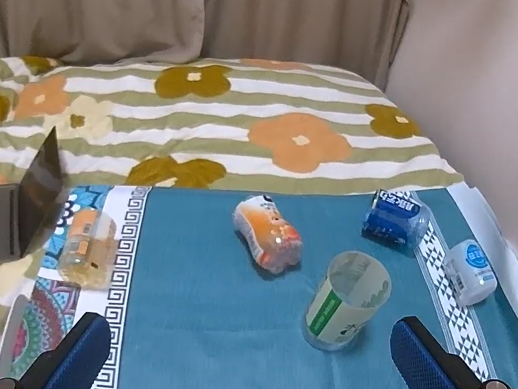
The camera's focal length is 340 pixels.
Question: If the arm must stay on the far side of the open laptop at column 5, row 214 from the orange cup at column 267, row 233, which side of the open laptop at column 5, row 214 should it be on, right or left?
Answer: left

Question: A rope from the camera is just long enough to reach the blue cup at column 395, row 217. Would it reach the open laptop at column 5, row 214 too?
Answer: no

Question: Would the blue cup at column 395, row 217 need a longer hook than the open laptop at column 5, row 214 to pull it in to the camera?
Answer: no

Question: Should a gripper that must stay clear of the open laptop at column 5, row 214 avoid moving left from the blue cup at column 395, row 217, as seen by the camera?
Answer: yes

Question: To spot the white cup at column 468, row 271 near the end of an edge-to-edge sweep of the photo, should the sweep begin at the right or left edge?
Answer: left

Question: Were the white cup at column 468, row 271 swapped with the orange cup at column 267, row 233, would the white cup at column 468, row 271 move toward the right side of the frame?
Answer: no

